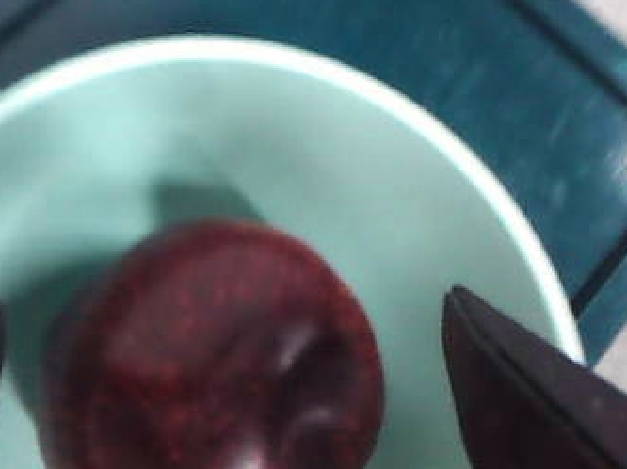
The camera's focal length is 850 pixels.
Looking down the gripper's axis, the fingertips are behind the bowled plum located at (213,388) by 0.5 centimetres.
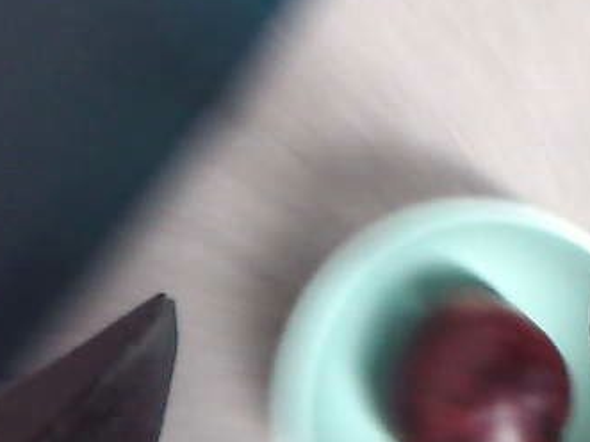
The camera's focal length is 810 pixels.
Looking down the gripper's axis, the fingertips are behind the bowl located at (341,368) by 13.2 centimetres.
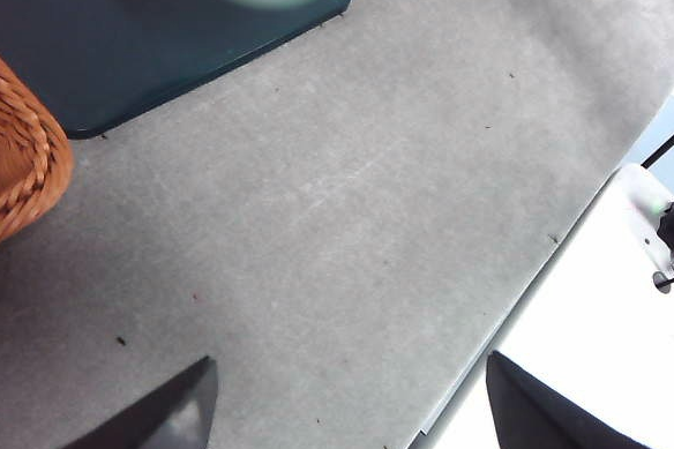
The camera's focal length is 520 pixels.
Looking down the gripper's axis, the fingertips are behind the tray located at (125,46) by 24.8 centimetres.
